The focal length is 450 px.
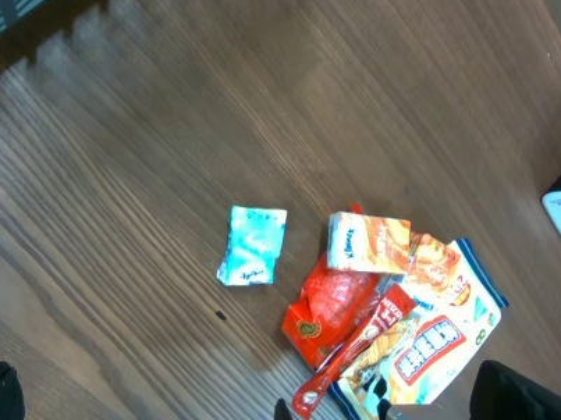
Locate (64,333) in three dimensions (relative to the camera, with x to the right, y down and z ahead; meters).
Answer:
(-0.186, 0.106, 0.371)

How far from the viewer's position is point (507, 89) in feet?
1.774

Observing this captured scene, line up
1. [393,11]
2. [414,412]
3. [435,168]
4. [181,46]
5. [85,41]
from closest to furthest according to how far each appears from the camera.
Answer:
[414,412]
[85,41]
[181,46]
[393,11]
[435,168]

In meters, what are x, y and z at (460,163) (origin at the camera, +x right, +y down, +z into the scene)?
(0.200, -0.052, 0.523)

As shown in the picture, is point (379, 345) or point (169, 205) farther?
point (379, 345)

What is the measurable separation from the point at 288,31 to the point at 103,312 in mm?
308

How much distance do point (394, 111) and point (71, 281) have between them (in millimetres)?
356

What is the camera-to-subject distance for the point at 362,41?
462 mm

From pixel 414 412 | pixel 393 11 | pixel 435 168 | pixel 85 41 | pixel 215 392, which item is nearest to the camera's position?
pixel 414 412

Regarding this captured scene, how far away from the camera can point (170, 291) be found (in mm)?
405

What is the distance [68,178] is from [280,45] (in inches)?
8.89

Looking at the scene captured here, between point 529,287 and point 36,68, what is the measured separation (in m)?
0.595

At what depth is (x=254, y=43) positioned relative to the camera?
1.371 feet

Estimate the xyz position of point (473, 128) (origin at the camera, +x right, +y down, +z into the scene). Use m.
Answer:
(0.216, -0.091, 0.527)

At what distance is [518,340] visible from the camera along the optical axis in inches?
23.00

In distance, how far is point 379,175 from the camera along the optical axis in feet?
1.586

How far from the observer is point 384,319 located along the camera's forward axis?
428mm

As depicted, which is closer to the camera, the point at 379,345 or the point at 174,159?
the point at 174,159

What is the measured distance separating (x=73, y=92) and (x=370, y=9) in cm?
29.7

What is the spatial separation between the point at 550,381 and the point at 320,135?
1.539 ft

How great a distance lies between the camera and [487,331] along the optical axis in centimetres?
51.1

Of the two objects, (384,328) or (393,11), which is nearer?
(384,328)

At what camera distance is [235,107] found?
0.416 metres
